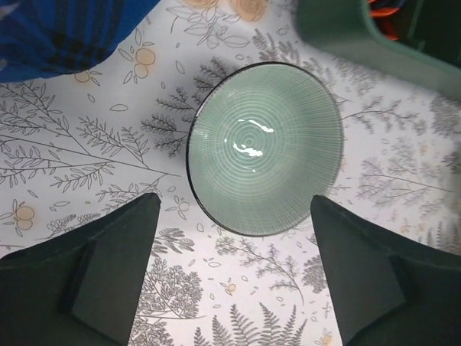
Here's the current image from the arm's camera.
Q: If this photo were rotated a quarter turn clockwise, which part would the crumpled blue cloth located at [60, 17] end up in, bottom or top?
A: top
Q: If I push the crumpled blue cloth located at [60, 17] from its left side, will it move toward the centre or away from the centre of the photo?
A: toward the centre
